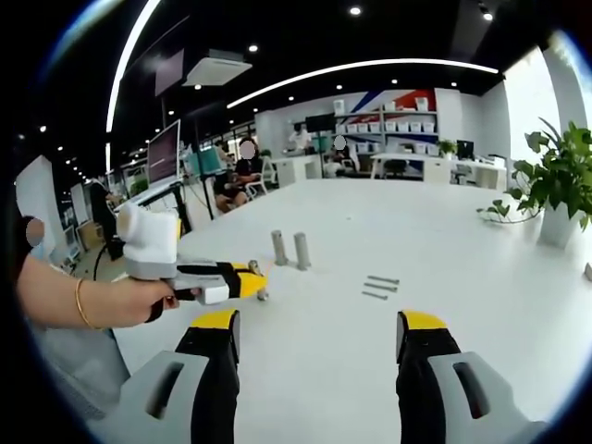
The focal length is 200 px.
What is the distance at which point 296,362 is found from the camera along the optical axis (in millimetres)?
176

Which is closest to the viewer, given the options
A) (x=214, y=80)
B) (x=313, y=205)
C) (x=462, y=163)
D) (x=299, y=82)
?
(x=313, y=205)

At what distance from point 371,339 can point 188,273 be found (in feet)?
0.76

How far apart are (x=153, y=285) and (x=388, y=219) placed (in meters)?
0.52

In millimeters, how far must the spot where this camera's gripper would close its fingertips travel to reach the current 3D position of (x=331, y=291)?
163

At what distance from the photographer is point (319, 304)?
258mm

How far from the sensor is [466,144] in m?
2.46

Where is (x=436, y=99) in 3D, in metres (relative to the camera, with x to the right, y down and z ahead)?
(3.379, -3.340, 3.536)

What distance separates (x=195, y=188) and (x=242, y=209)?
1.61 metres

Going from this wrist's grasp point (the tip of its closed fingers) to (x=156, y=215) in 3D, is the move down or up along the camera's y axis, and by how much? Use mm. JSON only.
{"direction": "up", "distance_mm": 72}

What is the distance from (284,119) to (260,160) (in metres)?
3.89

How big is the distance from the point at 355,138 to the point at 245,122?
3574mm

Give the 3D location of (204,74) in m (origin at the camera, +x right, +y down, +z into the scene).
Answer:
(-1.634, -2.392, 2.070)

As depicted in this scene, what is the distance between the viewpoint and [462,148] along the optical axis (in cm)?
249.0

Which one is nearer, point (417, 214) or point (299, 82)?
point (417, 214)

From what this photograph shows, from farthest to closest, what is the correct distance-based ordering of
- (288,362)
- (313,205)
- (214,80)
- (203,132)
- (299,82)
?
1. (299,82)
2. (214,80)
3. (203,132)
4. (313,205)
5. (288,362)

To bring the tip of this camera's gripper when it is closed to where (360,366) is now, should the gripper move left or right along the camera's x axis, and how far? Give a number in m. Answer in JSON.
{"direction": "right", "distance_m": 0.050}

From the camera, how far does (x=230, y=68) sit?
2171 millimetres

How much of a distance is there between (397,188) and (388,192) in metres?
0.10

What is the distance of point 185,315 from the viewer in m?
0.24

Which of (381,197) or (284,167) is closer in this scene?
(381,197)

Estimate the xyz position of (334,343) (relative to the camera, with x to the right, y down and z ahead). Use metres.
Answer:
(0.030, 0.136, 0.195)

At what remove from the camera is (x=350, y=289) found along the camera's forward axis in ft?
0.91

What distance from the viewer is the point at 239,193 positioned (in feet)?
7.59

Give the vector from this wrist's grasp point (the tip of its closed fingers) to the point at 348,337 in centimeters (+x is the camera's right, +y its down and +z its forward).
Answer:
(4.3, 6.9, 7.5)

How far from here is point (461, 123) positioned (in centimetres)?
344.1

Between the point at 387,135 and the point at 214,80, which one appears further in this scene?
the point at 387,135
